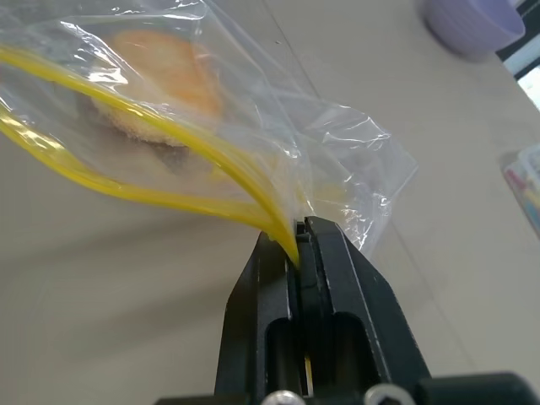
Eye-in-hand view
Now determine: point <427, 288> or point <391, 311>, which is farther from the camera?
I think point <427, 288>.
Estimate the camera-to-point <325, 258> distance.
Roughly 6.8 centimeters.
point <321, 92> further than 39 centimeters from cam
no
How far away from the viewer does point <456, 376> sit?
Depth: 4.9 centimeters.
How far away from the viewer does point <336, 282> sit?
Estimated at 6.4 centimeters.
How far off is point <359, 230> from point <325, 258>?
I'd say 7.6 centimeters.
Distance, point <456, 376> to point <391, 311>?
The distance is about 1.4 centimeters.
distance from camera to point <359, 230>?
The depth is 13.9 centimeters.
